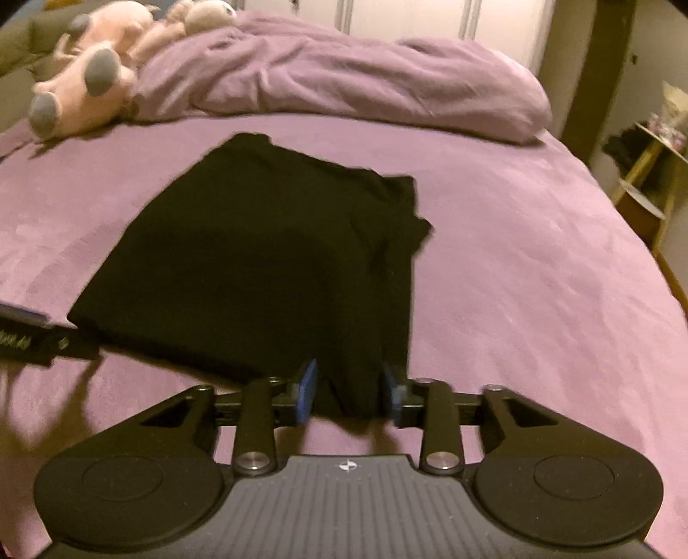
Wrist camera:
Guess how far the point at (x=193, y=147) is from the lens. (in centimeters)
41.1 cm

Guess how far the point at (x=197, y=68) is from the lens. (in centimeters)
46.0 cm

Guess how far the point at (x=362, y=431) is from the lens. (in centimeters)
15.4 cm

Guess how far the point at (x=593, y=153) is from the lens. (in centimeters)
221.7 cm

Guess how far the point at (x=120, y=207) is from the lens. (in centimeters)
28.6 cm

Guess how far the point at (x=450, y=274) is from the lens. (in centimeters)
25.0 cm

